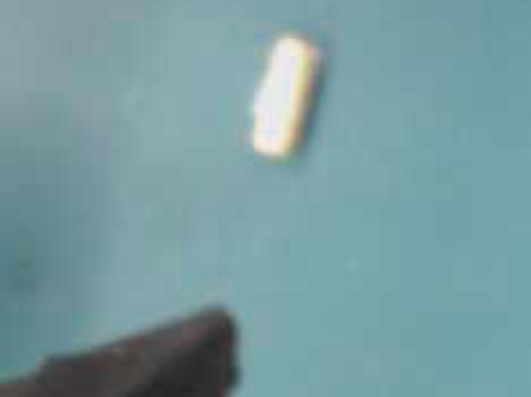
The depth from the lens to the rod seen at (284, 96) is 32 cm.
